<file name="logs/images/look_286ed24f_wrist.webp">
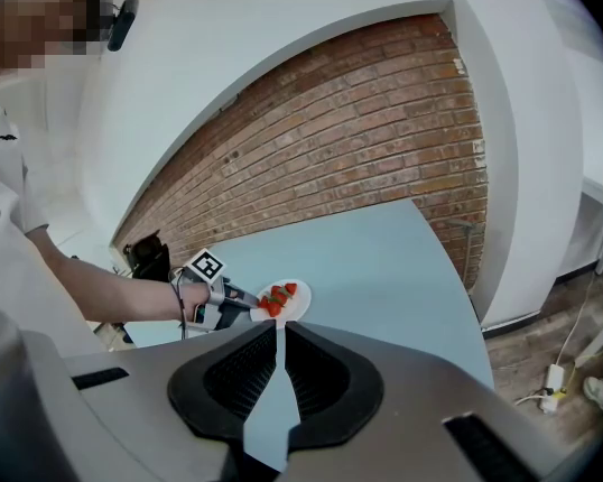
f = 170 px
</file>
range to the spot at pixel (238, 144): 739 mm
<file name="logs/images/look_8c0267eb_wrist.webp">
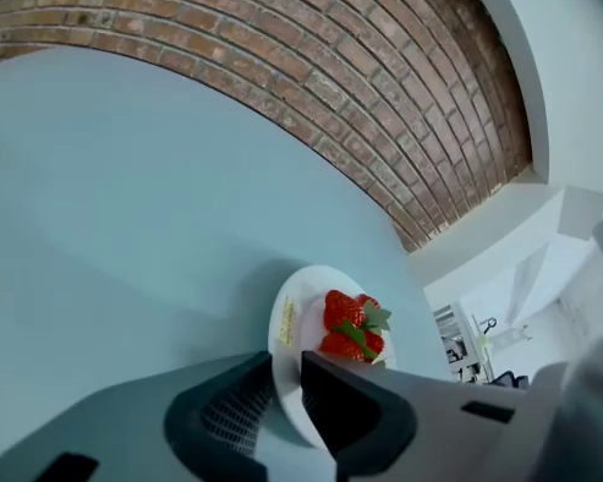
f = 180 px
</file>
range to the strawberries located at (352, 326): 123 mm
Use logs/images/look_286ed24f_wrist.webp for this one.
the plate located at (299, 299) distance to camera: 376 mm
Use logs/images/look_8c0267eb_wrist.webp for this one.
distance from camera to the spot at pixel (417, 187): 618 mm
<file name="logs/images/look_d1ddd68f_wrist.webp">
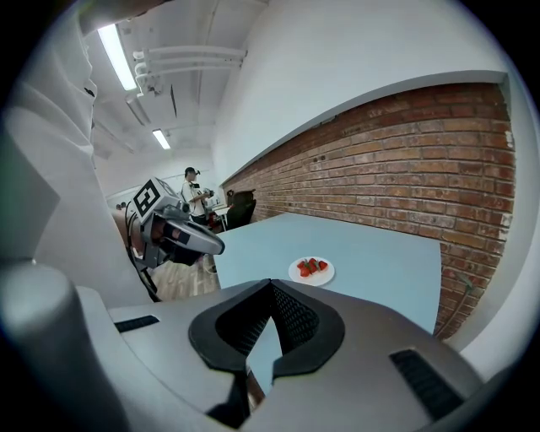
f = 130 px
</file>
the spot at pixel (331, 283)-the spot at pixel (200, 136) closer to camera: the spot at pixel (331, 283)
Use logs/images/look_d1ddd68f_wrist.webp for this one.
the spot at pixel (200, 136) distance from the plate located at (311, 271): 4690 mm
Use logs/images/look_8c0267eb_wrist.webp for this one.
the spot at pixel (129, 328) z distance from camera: 69 mm
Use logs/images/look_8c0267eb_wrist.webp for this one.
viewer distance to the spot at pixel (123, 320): 69 mm
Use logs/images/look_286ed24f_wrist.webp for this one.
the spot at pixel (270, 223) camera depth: 927 mm
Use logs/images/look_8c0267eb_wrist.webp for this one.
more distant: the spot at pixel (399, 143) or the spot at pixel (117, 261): the spot at pixel (399, 143)
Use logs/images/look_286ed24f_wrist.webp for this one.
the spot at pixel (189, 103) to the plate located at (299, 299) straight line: 928 mm
